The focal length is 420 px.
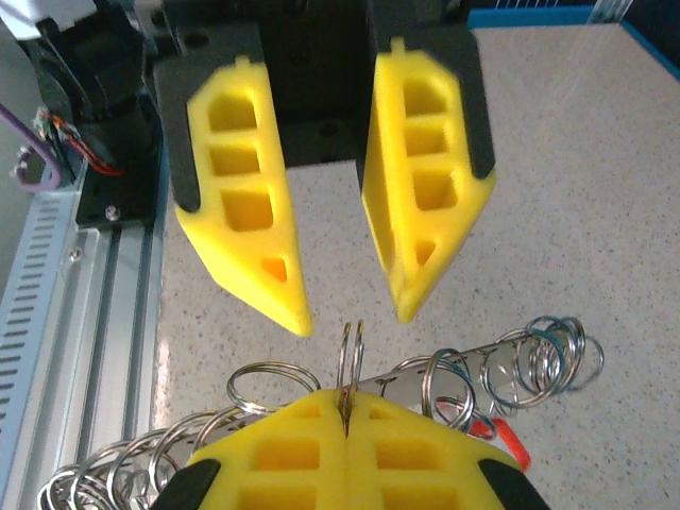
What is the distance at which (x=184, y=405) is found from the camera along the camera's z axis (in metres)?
0.309

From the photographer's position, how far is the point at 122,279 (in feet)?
1.201

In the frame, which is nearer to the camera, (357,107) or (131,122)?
(357,107)

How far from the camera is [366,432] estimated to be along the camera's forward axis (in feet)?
0.231

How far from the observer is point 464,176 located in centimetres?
9.9

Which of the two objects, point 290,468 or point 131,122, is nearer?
point 290,468

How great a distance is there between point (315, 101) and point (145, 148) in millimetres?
347

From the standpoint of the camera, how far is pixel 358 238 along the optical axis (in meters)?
0.406

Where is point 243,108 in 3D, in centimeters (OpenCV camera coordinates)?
(-2.4, -3.7, 10.2)

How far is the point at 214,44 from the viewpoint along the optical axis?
4.01 inches

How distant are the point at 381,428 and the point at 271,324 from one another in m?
0.287

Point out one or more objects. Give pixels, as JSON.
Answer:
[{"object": "keyring", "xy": [356, 356]}]

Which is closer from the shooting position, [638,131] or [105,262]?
[105,262]

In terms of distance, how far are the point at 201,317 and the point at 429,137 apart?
29.4cm

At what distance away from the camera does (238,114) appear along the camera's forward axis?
0.103 m

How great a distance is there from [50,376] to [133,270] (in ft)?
0.342

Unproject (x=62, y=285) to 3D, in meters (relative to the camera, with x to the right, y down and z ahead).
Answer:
(-0.244, 0.023, 0.359)

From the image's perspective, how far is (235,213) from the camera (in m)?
0.099
